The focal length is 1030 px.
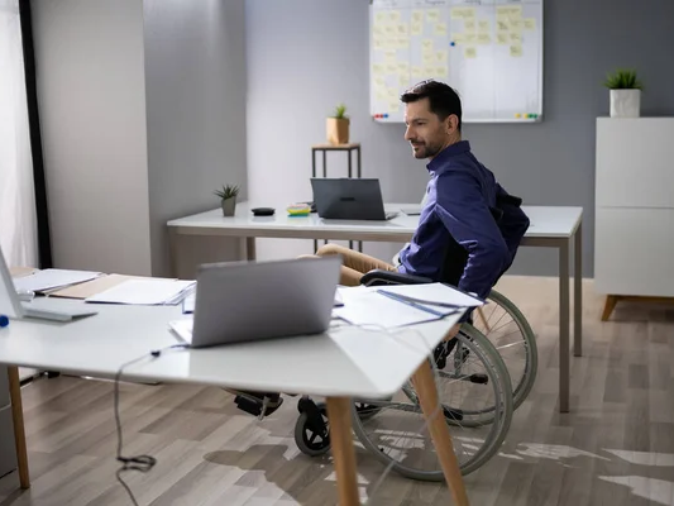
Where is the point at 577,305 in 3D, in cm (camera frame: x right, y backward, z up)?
(111, -477, -24)

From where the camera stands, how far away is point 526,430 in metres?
3.90

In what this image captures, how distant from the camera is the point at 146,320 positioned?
2.67m

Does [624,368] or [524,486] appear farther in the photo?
[624,368]

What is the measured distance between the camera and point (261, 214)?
16.0 ft

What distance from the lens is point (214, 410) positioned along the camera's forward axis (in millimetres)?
4189

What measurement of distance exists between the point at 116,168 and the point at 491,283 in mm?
2066

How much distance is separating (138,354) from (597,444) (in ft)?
6.66

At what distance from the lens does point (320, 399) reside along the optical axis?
427cm

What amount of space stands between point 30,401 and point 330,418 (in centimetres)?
244

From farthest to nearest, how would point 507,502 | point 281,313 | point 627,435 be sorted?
point 627,435
point 507,502
point 281,313

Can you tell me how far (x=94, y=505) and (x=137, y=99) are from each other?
202 cm

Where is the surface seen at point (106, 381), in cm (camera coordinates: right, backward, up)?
(-104, -464, -58)

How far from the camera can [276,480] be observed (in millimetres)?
3437

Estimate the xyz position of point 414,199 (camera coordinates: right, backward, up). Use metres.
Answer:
(0.51, -6.79, 0.35)

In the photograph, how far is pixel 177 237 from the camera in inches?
190

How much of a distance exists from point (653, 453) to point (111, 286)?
1.96 meters

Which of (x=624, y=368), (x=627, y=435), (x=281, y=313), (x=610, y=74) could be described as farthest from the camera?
(x=610, y=74)

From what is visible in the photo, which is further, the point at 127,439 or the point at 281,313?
the point at 127,439

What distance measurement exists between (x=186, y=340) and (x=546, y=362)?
9.20 feet

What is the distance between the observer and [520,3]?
6349 mm

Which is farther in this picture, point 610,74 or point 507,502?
point 610,74

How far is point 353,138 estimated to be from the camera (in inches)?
270
